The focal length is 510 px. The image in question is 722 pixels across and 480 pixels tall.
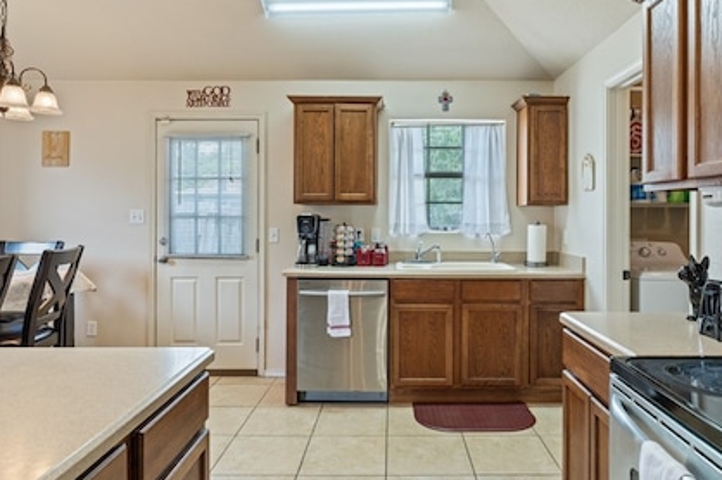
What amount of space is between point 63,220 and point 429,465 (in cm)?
356

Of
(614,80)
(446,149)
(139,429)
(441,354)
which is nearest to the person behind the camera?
(139,429)

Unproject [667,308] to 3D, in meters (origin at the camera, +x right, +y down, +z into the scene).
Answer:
(1.90, 0.42, 3.05)

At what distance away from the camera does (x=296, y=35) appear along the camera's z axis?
3.77m

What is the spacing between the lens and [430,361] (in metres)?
3.45

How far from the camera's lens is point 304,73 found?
13.5 ft

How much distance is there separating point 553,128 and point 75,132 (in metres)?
3.81

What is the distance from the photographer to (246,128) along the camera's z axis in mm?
4237

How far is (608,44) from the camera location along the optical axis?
9.79 ft

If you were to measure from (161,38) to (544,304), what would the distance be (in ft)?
11.0

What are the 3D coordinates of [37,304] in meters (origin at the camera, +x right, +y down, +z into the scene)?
(-1.64, 0.33, 2.71)

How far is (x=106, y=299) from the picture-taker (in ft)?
14.2

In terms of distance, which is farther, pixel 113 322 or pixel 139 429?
pixel 113 322

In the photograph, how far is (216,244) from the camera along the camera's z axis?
13.9ft

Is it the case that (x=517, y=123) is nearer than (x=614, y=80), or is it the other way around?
(x=614, y=80)

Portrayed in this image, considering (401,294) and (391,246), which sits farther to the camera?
(391,246)

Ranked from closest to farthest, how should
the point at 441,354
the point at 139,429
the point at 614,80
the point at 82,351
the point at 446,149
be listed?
the point at 139,429, the point at 82,351, the point at 614,80, the point at 441,354, the point at 446,149

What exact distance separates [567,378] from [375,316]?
1722 millimetres

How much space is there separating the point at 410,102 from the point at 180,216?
209 centimetres

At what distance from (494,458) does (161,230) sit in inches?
122

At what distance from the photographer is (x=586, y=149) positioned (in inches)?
131

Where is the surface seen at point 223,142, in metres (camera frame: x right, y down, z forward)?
(-1.10, -0.79, 4.24)

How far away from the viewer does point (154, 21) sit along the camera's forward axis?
3.70 meters
